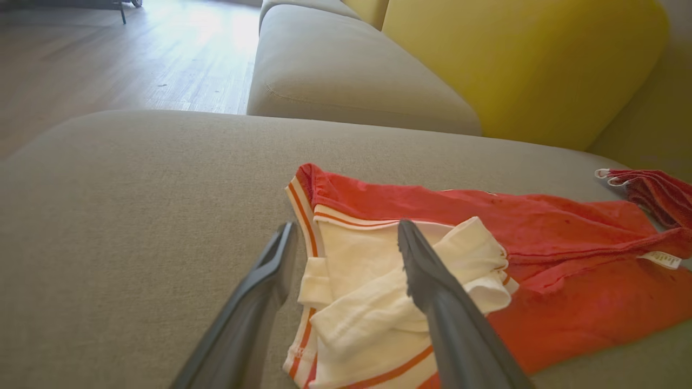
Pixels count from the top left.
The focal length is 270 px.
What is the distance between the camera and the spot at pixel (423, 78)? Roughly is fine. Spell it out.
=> seventy-five centimetres
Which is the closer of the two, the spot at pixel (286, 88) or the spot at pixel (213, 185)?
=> the spot at pixel (213, 185)
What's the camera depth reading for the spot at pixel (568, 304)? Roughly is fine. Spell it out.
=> twenty centimetres
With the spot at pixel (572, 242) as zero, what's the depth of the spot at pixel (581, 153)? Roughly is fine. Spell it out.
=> twenty-six centimetres
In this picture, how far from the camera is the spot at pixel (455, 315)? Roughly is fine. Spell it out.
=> six centimetres
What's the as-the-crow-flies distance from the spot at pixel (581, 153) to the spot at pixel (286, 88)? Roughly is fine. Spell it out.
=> sixty-two centimetres
